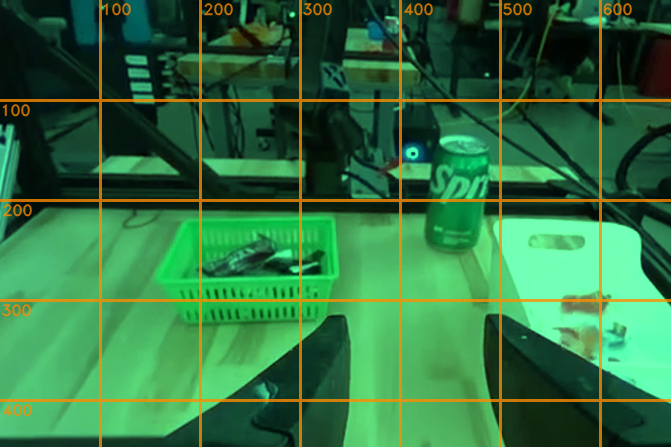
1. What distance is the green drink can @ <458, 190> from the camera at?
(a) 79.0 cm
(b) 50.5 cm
b
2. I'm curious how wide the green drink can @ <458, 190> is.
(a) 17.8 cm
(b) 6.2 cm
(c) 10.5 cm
b
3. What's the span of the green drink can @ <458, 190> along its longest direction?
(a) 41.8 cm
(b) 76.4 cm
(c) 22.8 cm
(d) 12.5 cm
d
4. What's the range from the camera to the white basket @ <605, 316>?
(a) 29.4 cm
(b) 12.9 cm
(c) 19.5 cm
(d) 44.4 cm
d
